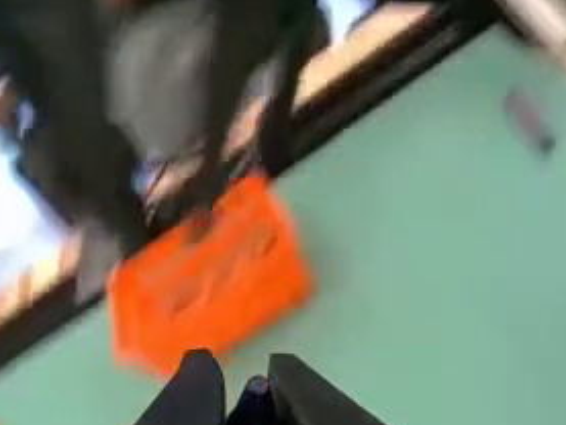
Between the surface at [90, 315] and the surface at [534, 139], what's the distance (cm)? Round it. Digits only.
42
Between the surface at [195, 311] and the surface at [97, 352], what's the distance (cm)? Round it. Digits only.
15
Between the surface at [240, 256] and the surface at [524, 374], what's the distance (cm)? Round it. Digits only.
24
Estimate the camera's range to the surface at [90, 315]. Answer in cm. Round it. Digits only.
64
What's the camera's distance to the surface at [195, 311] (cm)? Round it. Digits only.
48
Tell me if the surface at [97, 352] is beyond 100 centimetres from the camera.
No.
